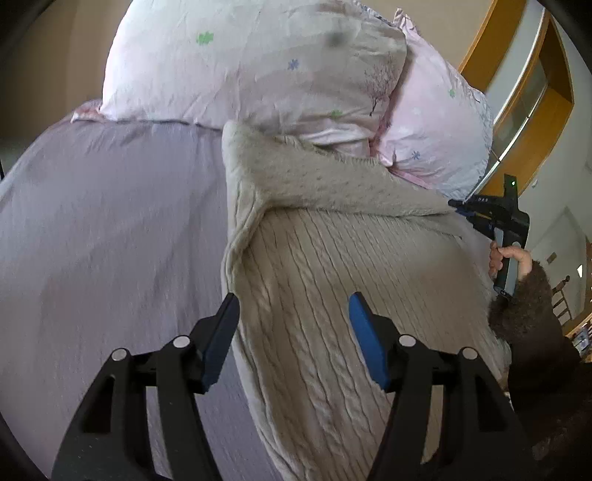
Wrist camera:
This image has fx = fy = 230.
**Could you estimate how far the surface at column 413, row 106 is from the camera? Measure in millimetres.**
395 millimetres

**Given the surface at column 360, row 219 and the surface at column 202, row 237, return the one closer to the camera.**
the surface at column 202, row 237

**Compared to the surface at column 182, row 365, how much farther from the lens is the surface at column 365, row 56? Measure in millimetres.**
227 millimetres

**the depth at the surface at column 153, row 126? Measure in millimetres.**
260 millimetres

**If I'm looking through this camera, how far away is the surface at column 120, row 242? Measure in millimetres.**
146 millimetres

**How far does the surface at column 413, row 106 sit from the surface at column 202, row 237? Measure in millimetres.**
504 millimetres

